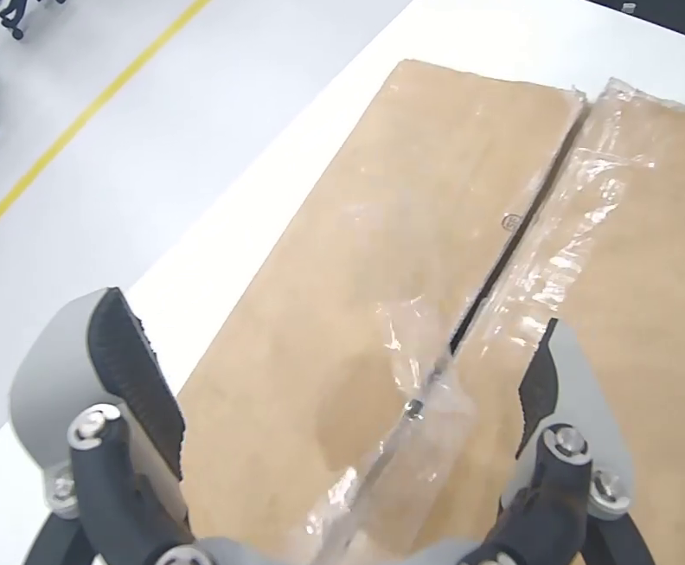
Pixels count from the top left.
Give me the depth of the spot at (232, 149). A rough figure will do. 155 cm.
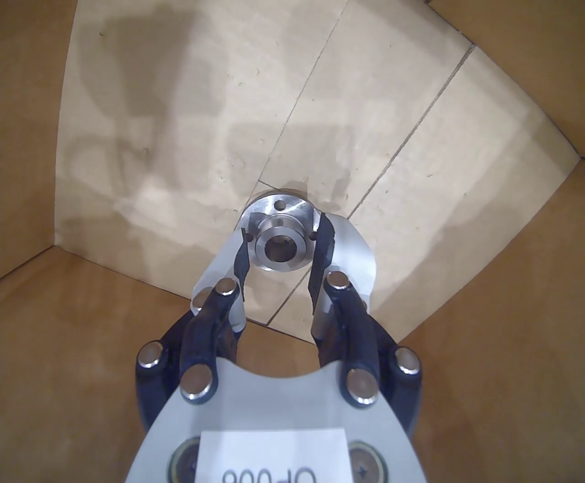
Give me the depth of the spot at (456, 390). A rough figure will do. 13 cm.
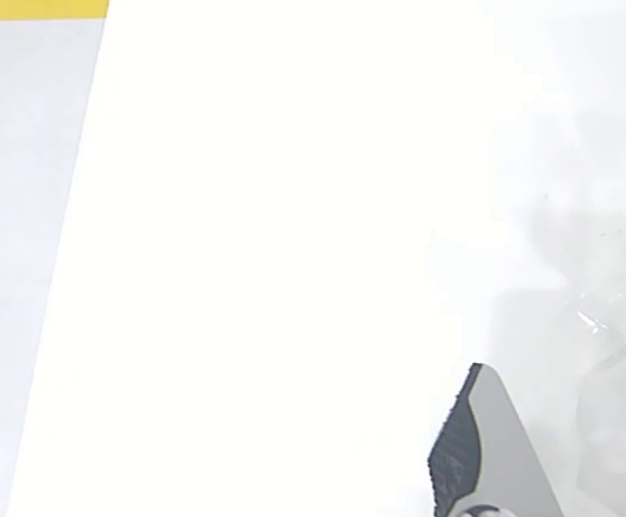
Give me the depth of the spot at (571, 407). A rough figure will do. 37 cm.
